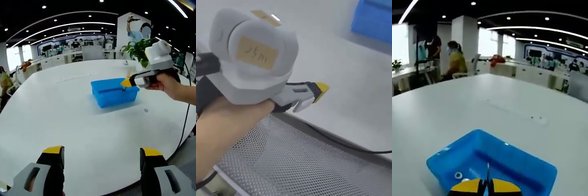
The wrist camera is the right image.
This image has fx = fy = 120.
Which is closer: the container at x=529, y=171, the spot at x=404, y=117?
The container at x=529, y=171.
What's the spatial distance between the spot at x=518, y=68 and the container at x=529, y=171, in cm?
256.8 cm.
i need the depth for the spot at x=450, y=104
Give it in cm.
45.3 cm.
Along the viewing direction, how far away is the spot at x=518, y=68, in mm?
2552 mm.
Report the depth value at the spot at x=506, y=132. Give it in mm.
308 mm.
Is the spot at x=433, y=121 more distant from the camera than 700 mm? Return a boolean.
False
